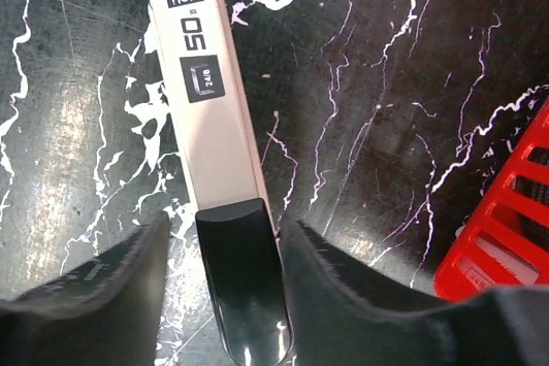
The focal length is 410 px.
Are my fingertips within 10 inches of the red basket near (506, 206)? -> Yep
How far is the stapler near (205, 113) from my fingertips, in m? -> My estimate: 0.040 meters.
